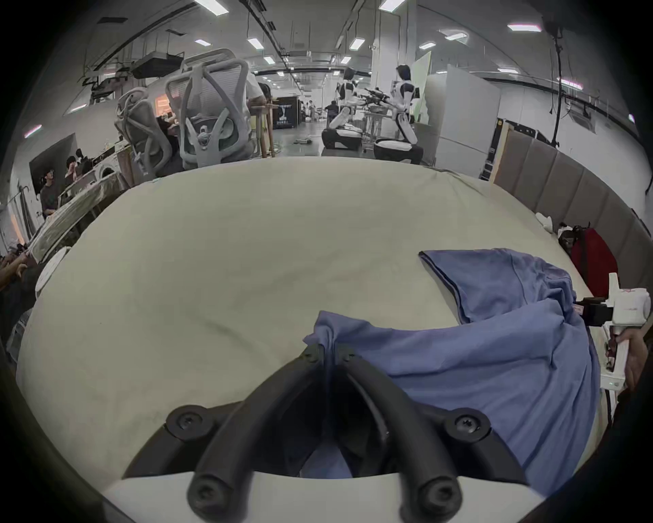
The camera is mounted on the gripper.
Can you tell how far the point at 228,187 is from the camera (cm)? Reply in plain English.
The point at 228,187 is at a depth of 44.6cm.

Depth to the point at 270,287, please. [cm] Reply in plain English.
The camera is separated from the point at 270,287 by 21.2cm.

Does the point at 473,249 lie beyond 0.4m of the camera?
Nope

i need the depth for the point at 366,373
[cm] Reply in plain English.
The point at 366,373 sits 7.7cm from the camera.

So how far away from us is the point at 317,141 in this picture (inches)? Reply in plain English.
The point at 317,141 has a depth from the camera of 139.1in.

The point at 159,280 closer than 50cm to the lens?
Yep

